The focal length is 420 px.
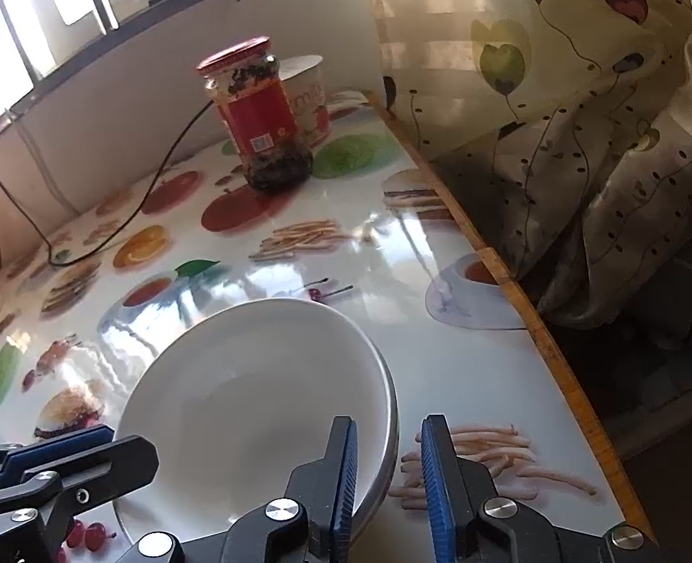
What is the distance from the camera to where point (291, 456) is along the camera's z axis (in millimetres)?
151

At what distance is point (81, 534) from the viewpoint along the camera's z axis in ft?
0.565

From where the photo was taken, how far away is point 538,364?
0.171 m

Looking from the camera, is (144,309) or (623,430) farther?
(623,430)

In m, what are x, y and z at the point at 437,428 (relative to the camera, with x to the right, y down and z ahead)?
(0.025, 0.041, 0.108)

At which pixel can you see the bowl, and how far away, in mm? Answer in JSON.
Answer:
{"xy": [249, 387], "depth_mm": 162}

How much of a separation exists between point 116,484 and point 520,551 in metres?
0.122

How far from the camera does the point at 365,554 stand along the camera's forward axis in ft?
0.446

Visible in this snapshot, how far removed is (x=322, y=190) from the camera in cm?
34.4

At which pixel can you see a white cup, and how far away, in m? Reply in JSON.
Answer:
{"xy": [311, 97], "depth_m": 0.390}

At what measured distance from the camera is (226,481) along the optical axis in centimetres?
14.7

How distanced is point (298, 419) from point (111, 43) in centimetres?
55.9

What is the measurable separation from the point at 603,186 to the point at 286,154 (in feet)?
0.963

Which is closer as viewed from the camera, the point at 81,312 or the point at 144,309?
the point at 144,309

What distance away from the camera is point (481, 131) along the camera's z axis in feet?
1.319

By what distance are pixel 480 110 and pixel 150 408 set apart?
384mm

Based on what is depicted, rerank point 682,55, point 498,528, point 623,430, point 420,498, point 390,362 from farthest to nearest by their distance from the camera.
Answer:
point 623,430, point 682,55, point 390,362, point 420,498, point 498,528

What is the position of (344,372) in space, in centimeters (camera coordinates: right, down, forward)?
(-0.1, 3.2, 14.2)

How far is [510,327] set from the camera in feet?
0.624
